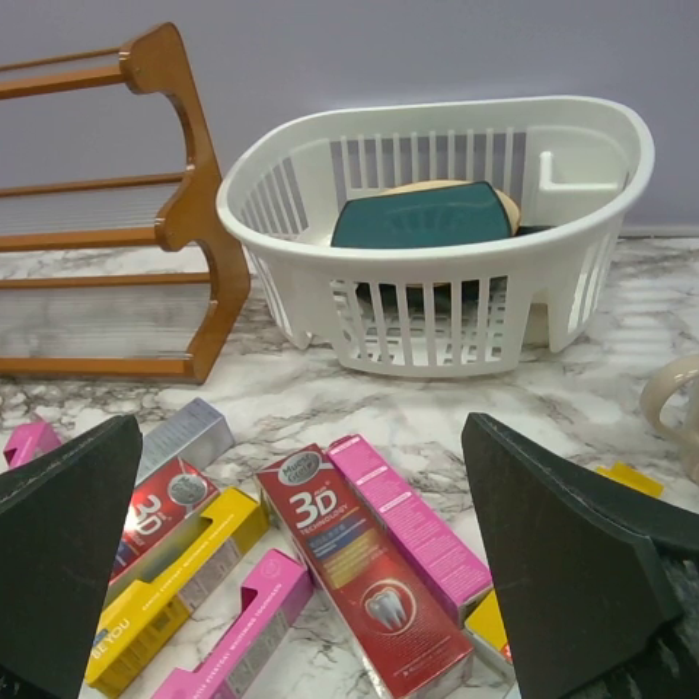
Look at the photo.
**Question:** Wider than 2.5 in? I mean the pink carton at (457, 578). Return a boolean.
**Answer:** False

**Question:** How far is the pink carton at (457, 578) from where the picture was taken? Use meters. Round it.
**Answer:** About 0.36 m

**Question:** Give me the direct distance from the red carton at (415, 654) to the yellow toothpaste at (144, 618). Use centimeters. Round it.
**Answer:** About 18 cm

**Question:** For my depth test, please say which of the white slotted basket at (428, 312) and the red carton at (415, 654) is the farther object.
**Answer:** The white slotted basket

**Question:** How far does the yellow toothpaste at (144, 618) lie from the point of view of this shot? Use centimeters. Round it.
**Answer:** About 38 cm

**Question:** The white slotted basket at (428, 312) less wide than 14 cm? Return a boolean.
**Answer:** False

